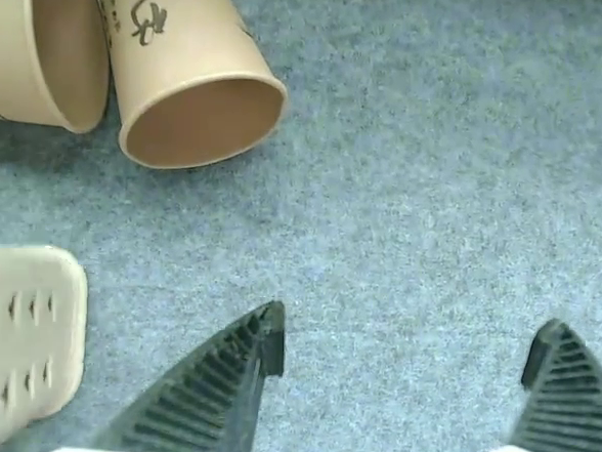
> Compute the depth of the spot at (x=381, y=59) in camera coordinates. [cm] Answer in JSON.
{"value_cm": 28.2}
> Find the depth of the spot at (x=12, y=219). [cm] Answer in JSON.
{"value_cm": 23.3}
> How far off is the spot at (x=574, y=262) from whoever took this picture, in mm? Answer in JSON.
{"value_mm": 270}
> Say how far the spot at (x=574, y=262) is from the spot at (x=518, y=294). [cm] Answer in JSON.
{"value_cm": 4.3}
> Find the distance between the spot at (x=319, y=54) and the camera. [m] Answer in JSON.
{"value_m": 0.276}
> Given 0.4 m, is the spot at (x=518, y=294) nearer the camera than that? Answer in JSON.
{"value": true}
